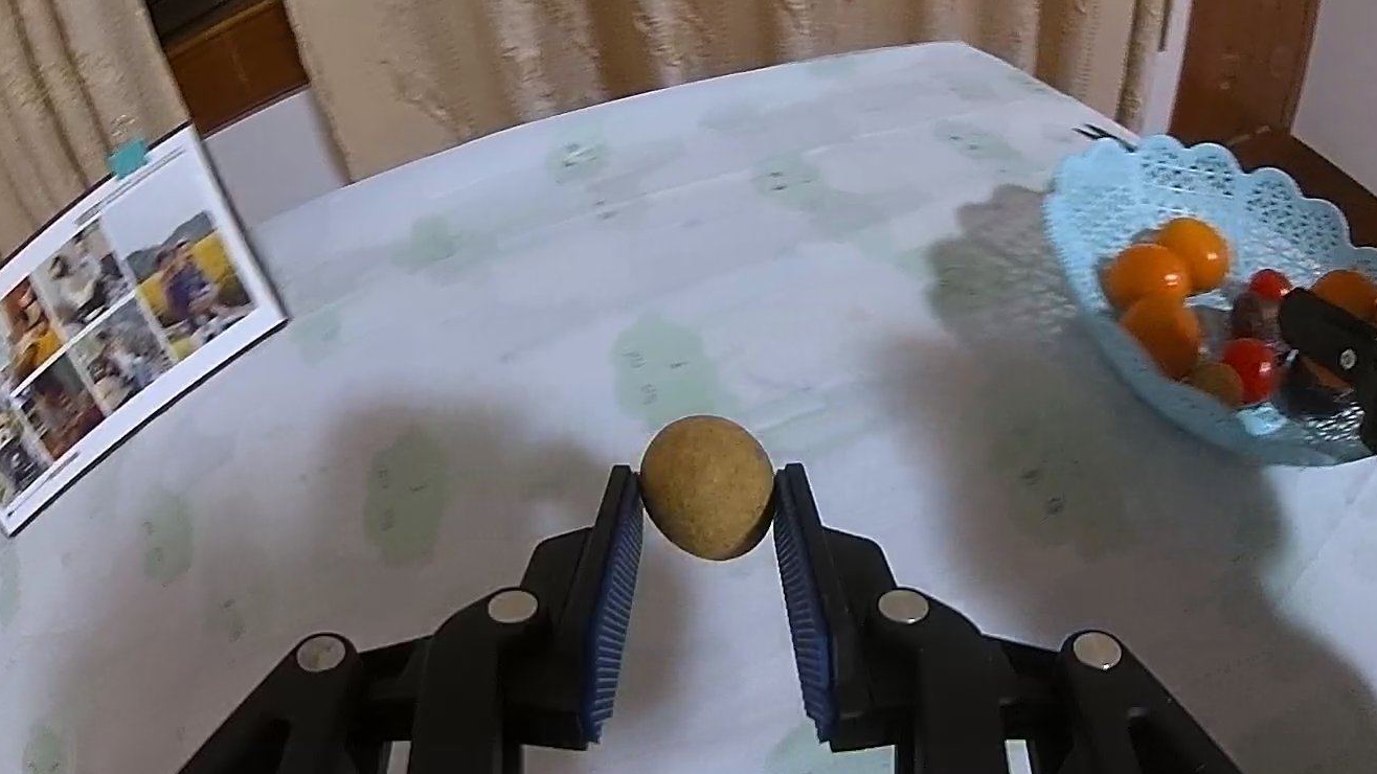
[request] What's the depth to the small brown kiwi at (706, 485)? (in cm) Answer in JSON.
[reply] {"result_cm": 10.9}
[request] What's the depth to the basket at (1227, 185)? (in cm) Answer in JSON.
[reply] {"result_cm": 26.5}
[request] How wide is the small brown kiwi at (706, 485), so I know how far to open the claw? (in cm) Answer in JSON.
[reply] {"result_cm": 2.4}
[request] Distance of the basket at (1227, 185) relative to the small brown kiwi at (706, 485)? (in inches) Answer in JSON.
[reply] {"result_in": 13.5}
